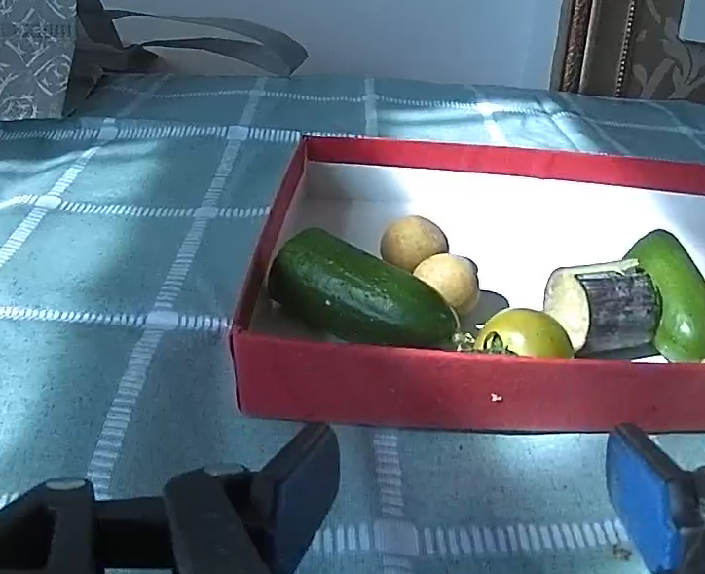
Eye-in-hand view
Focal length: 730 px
more distant of pixel 692,200 / pixel 4,135 ... pixel 4,135
far object pixel 326,52 vs pixel 430,209 ... pixel 326,52
distance from camera to pixel 156,480 ... 8.2 inches
measured depth of pixel 164,309 ... 11.4 inches
